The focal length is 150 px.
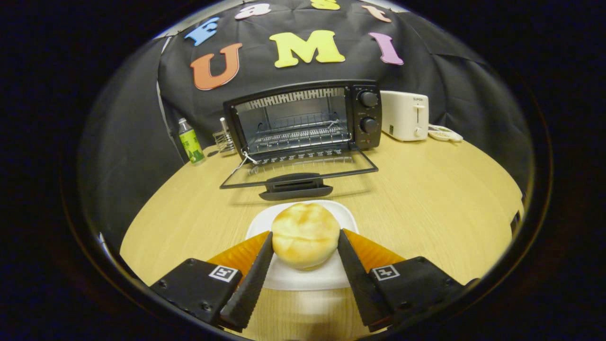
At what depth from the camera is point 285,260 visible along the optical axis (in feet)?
0.371

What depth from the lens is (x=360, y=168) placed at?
290 millimetres

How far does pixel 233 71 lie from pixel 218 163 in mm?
525

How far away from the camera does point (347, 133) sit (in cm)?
30.9

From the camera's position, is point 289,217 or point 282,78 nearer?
point 289,217

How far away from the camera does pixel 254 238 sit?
124 millimetres

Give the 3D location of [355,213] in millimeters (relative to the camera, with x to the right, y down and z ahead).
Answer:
(63, 55, 190)

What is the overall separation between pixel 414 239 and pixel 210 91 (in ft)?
2.954

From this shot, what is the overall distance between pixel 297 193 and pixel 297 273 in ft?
0.409

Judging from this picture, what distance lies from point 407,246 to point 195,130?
3.046 feet

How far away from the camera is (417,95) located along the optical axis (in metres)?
0.262

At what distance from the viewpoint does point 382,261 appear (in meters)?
0.081

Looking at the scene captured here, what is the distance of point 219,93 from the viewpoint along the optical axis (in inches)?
21.43

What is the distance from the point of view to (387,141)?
378mm

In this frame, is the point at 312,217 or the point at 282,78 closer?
the point at 312,217

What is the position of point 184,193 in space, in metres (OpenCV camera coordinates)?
(-0.304, 0.049, 0.295)

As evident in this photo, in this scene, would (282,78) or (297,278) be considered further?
(282,78)

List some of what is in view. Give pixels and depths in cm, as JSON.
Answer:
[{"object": "white plate", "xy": [288, 279], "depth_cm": 11.6}, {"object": "wooden worktop", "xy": [426, 189], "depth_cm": 20.0}, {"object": "toaster oven", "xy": [303, 121], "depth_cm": 47.4}, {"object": "bun", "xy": [305, 234], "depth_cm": 12.0}]
